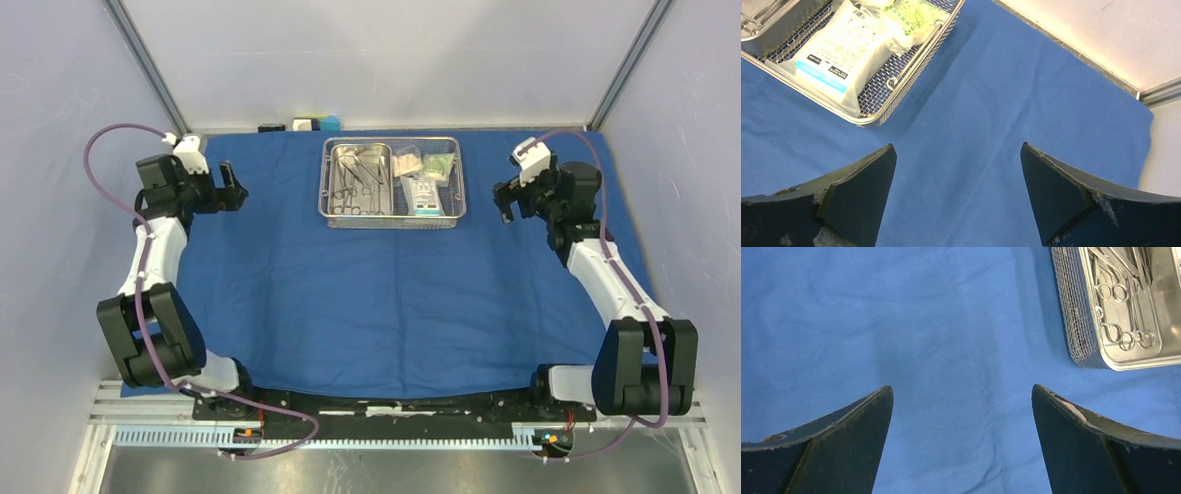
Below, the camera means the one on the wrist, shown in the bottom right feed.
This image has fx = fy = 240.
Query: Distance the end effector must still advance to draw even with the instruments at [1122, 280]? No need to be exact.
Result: 25 centimetres
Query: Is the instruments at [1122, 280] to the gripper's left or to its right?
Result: right
